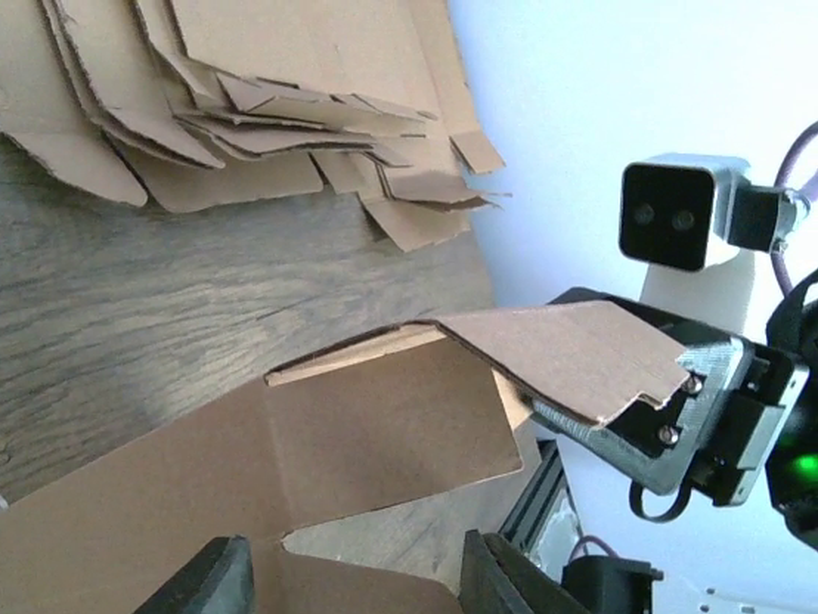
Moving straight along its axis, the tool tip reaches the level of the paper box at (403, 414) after 2.9 centimeters.
